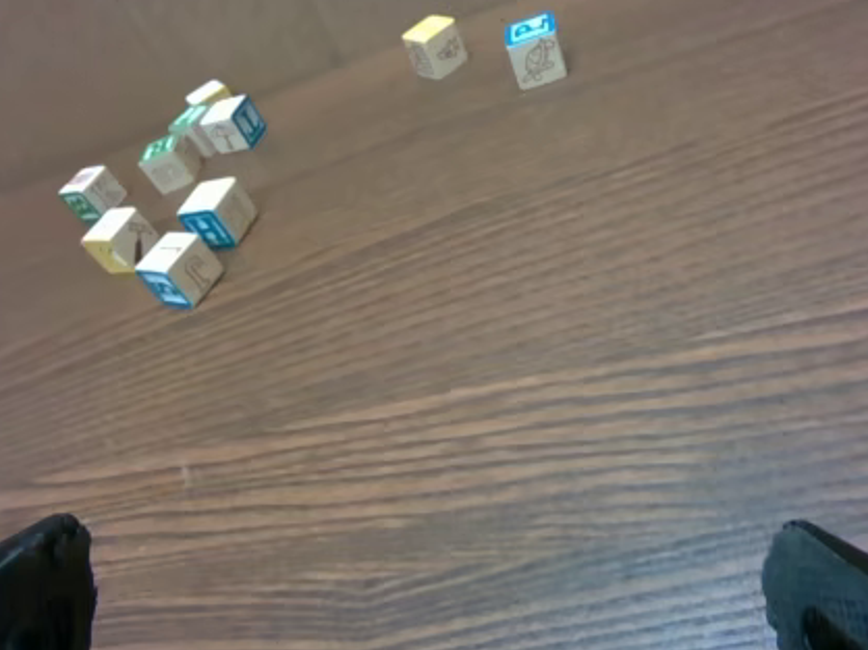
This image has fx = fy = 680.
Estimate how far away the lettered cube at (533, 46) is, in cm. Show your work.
Physical size ~ 3.8 cm
Edge pixels: (526, 20), (545, 84)
Apparent size = sqrt((545 - 526)**2 + (84 - 20)**2) = 67 px
Distance from the camera = focal length * physical size / apparent size = 680 * 3.8 / 67 = 38.6 cm
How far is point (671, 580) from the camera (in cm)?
18.9
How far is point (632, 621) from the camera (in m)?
0.186
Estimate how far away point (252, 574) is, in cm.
24.4
